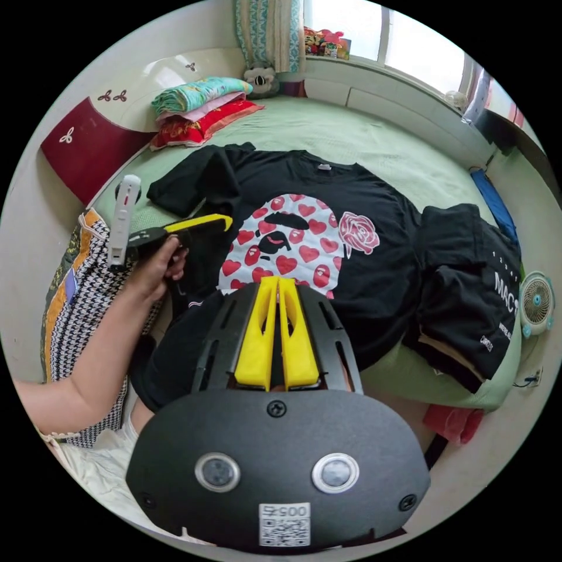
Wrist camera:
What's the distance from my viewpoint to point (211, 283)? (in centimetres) 28 centimetres
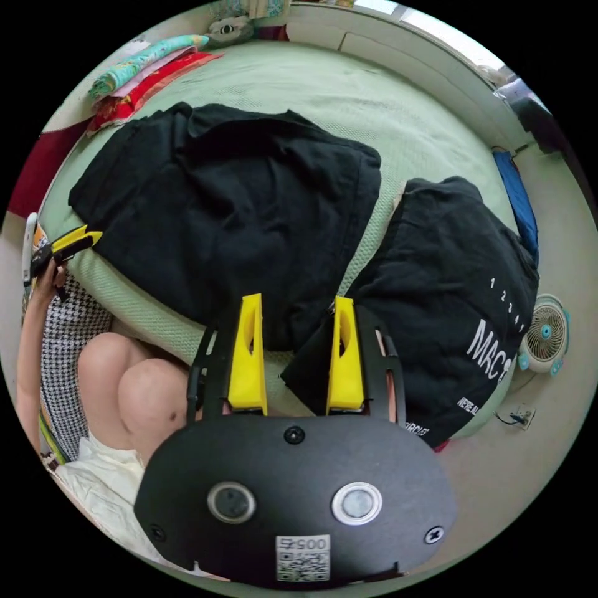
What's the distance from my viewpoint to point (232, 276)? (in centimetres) 21 centimetres
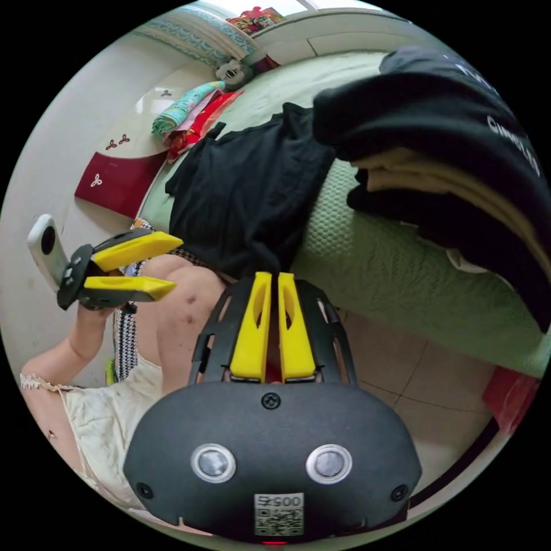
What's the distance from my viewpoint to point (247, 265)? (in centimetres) 25 centimetres
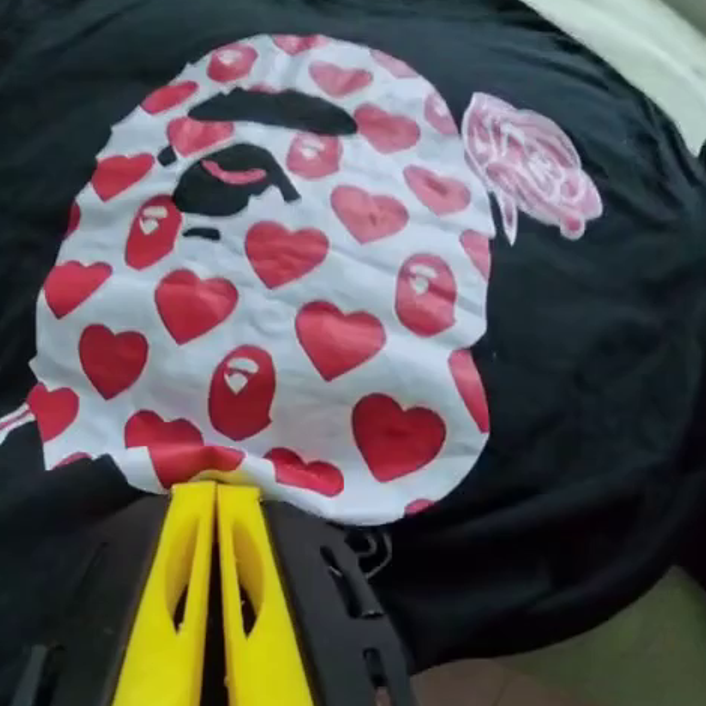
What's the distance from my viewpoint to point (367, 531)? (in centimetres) 16 centimetres
